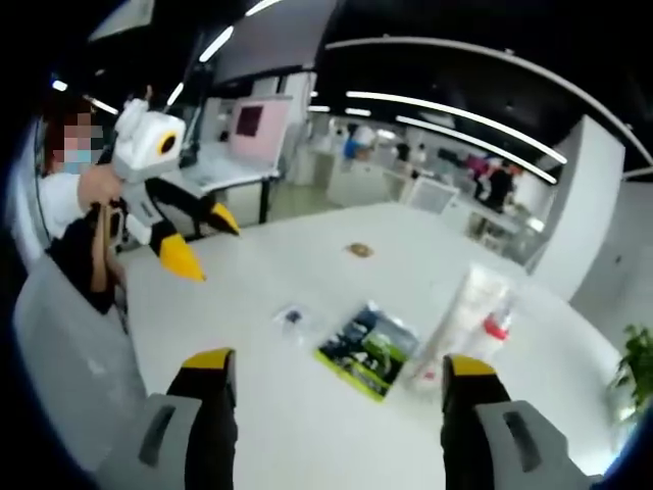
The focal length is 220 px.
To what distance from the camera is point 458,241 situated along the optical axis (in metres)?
0.847

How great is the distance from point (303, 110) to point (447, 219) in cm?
332.8

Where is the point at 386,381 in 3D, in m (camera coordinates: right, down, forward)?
(0.065, 0.175, 0.258)

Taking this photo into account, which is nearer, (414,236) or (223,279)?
(223,279)

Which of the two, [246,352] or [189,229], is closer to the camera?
[246,352]

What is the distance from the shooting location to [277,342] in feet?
0.940

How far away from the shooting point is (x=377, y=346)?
0.310 meters

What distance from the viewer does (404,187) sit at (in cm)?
241.9

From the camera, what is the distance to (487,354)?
21.1 centimetres

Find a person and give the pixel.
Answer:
(73, 215)

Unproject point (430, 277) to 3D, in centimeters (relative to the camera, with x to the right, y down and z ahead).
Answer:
(24.0, 5.9, 53.4)

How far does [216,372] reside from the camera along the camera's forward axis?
7.7 cm

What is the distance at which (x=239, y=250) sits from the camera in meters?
0.459

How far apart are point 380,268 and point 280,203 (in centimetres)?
238.9

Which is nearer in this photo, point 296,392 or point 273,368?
point 296,392

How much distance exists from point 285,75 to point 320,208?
2340mm

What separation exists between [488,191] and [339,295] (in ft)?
12.935

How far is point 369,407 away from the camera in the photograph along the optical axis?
0.224 m
